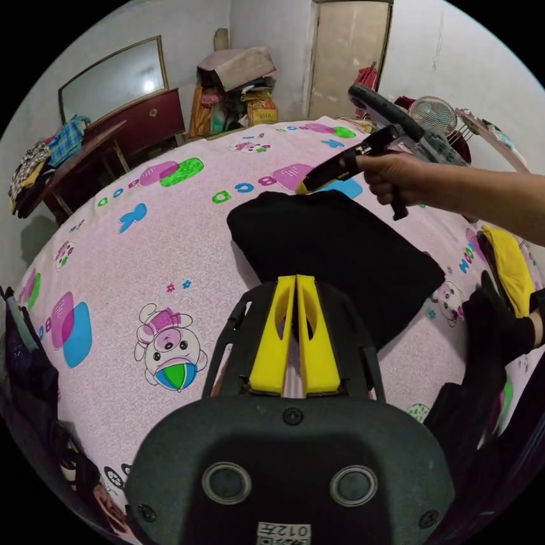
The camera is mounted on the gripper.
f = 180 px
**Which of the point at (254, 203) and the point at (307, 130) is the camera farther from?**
The point at (307, 130).

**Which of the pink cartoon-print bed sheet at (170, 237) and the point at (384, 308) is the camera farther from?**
The pink cartoon-print bed sheet at (170, 237).

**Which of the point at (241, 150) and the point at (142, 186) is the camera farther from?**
The point at (241, 150).

